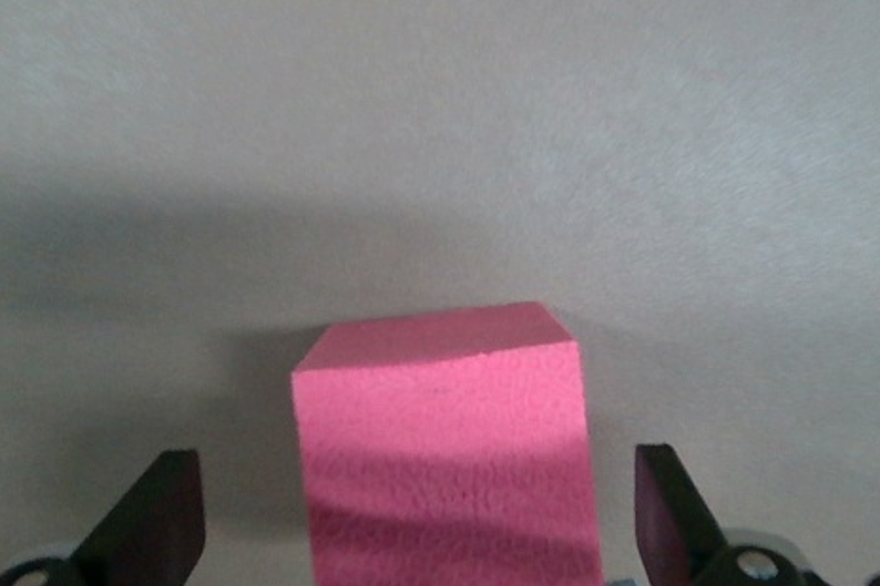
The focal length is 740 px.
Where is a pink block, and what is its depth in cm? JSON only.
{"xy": [446, 452], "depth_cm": 15.2}
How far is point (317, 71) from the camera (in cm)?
21.1
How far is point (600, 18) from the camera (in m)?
0.215
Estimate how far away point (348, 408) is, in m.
0.151
